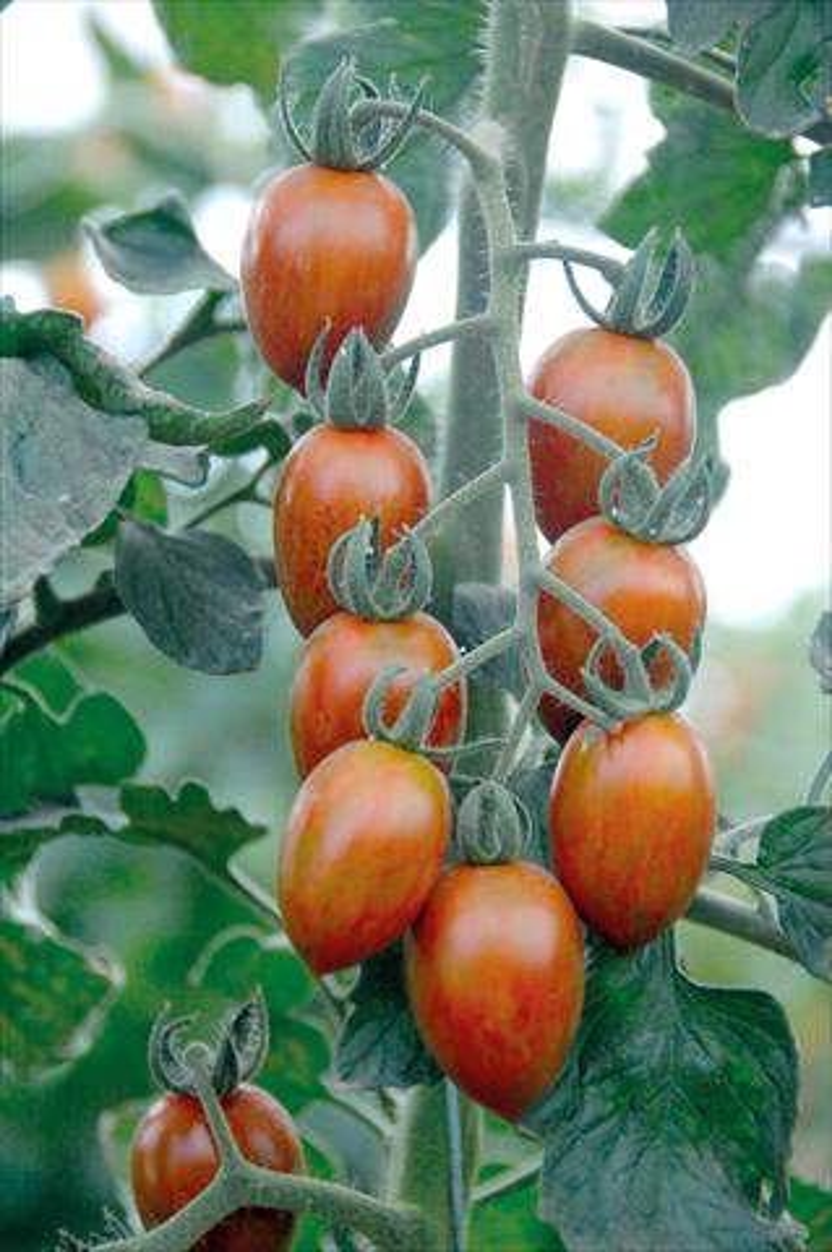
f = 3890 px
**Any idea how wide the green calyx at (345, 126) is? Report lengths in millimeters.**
about 23 mm

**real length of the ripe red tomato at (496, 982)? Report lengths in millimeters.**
about 40 mm

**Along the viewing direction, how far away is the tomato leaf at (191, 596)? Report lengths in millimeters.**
about 765 mm

